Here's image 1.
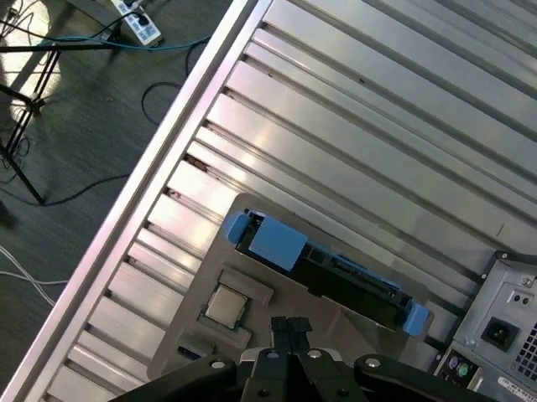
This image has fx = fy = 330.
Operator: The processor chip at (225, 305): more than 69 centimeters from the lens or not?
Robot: no
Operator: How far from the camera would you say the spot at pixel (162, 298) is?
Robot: 33.6 centimeters
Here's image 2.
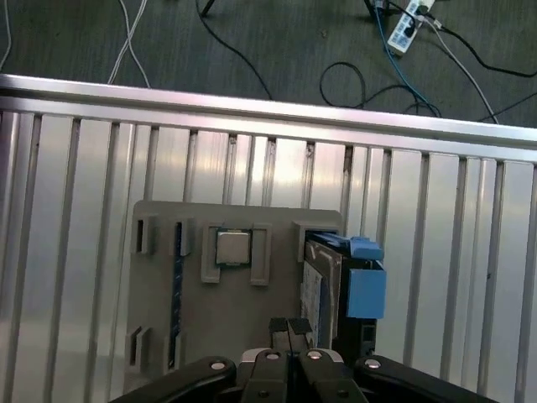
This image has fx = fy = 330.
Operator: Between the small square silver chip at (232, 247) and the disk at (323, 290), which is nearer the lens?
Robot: the disk
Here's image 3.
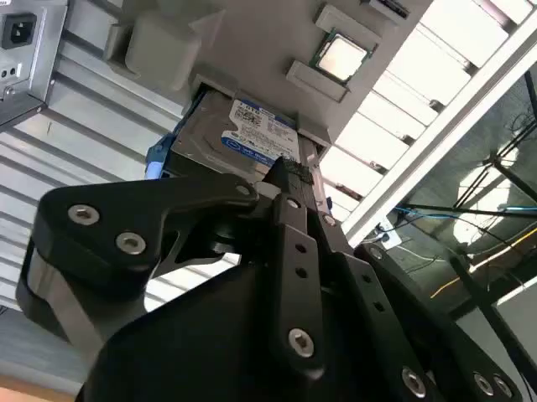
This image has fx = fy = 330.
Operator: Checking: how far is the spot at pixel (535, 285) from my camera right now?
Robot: 136.9 centimeters
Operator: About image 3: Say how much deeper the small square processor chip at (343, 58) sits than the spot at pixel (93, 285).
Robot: 20.7 centimeters
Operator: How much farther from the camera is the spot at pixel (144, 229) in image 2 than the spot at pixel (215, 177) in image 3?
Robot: 19.5 centimeters
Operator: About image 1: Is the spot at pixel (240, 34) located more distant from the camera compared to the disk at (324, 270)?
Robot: yes
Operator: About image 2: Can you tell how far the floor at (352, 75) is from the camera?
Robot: 119.1 centimeters
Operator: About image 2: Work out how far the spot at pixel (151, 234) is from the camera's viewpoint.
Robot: 31.6 centimeters
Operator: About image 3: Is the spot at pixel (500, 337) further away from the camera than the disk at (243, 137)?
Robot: yes
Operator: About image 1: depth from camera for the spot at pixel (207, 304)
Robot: 31.9 centimeters
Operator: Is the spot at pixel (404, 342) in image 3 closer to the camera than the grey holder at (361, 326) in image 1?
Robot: yes
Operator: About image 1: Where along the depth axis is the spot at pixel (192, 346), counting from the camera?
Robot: 30.6 centimeters
